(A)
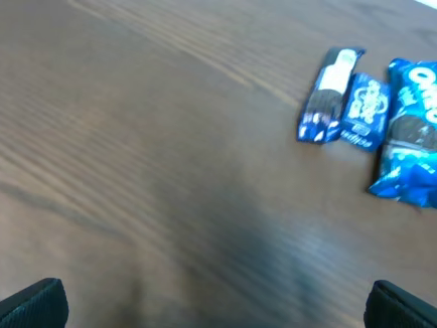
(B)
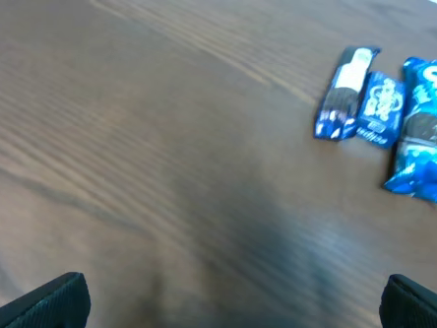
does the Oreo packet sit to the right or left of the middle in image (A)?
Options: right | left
right
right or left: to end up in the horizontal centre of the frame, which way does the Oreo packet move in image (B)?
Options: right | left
left
